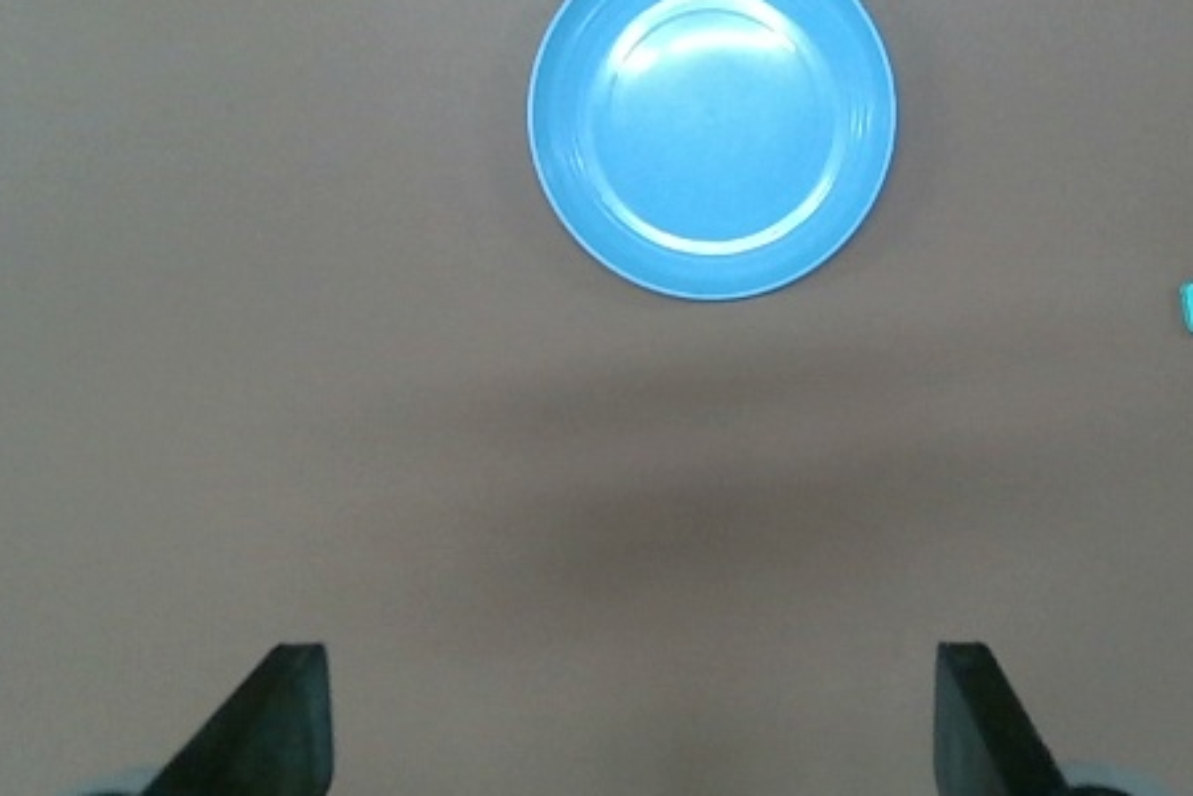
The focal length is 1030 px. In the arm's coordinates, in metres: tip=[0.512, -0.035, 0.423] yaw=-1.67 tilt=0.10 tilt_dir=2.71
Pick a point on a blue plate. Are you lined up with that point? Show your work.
Blue plate: pixel (711, 107)
Where the gripper would land: (705, 254)
Error right in the picture: about 0.005 m
Error up in the picture: about 0.081 m
Picture right, in the arm's axes = (cos(yaw), sin(yaw)) = (cos(-1.67), sin(-1.67)) = (-0.099, -0.995)
Picture up, in the arm's axes = (-sin(yaw), cos(yaw)) = (0.995, -0.099)
Move = error right * picture right + error up * picture up = 0.005 * (-0.099, -0.995) + 0.081 * (0.995, -0.099) = (0.080, -0.013) m
New position = tip + move = (0.512, -0.035) + (0.080, -0.013) = (0.592, -0.048) m
Length of the move = sqrt(0.080^2 + (-0.013)^2) = 0.081 m
Lined up (within 0.02 m)? 0.081 >= 0.02, so no
